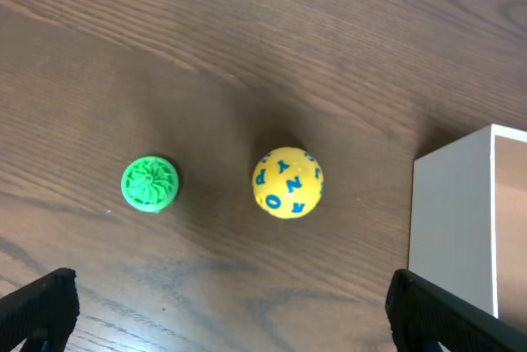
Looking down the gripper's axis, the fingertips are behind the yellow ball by 17.2 centimeters.
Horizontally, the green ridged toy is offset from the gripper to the left.
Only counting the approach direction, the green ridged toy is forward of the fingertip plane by 19.4 centimeters.
